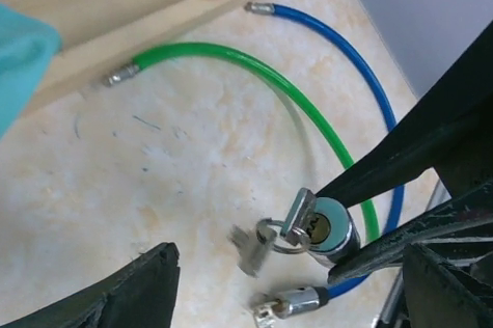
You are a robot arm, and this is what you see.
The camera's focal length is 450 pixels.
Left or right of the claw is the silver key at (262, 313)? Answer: left
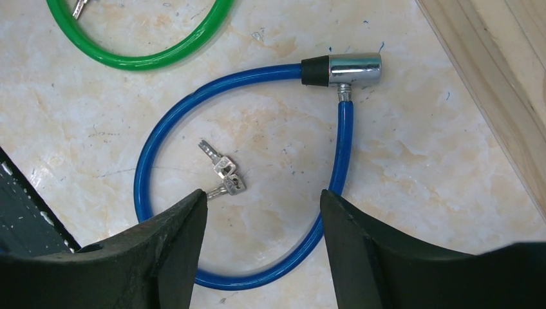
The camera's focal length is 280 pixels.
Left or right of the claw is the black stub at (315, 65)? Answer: right
